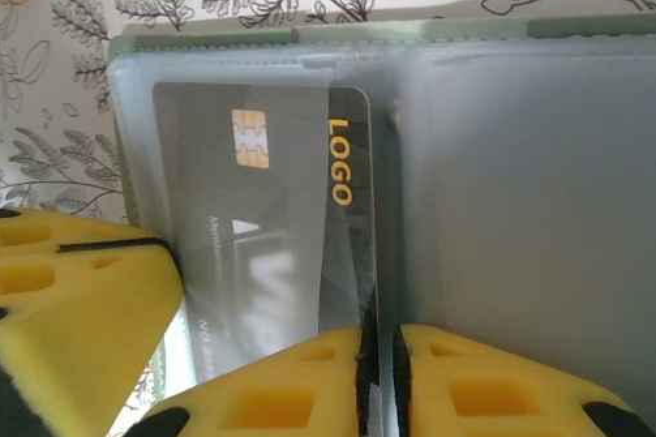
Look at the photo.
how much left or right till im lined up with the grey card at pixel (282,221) left: 1.9 cm
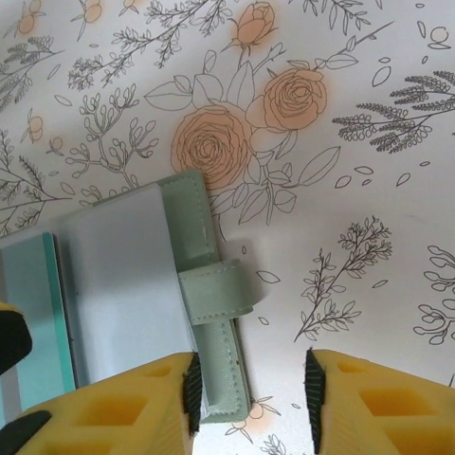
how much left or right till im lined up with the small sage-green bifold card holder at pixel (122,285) left: 5.7 cm
